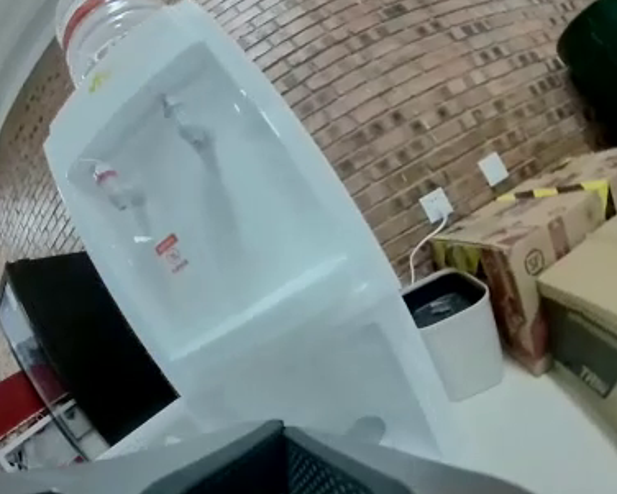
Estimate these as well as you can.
Input: the camera and the dispenser at x=214, y=210 less than 0.12 m apart?
Output: no
Input: Would you say point x=363, y=120 sits under 0.5 m away from the camera?
Output: no
Input: Is the camera closer to point x=100, y=140 than to point x=148, y=417?
Output: yes
Input: Between point x=176, y=406 and point x=466, y=375, which is further from where the shot was taken?
Output: point x=466, y=375
Input: Estimate depth: point x=71, y=163. (Unit: metres)
Output: roughly 0.236 m
